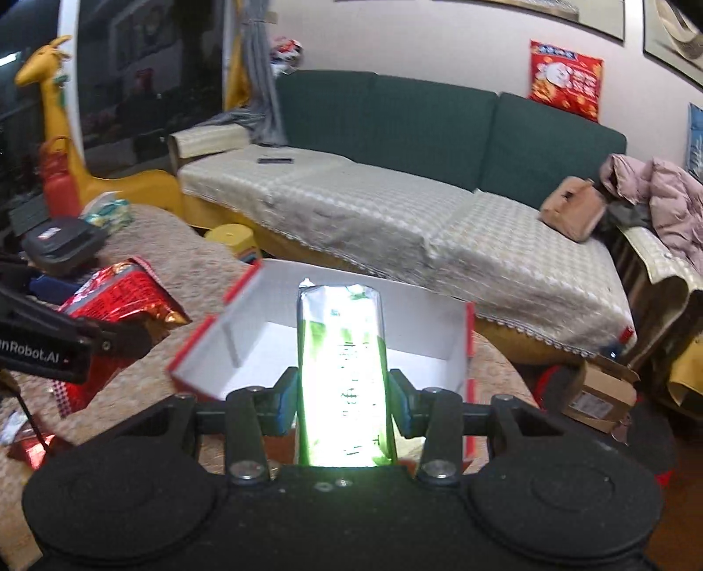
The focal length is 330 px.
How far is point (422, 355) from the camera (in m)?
0.439
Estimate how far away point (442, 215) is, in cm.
100.1
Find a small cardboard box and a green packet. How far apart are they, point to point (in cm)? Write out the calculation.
Small cardboard box: pixel (601, 395), depth ≈ 63.5 cm
Green packet: pixel (345, 425), depth ≈ 12.2 cm
Gap across the image ≈ 69.8 cm
Depth gap = 63.5 - 12.2 = 51.3 cm
Distance = √(gap across the image² + depth gap²) = √(69.8² + 51.3²) = 86.6 cm
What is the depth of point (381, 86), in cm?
133.9
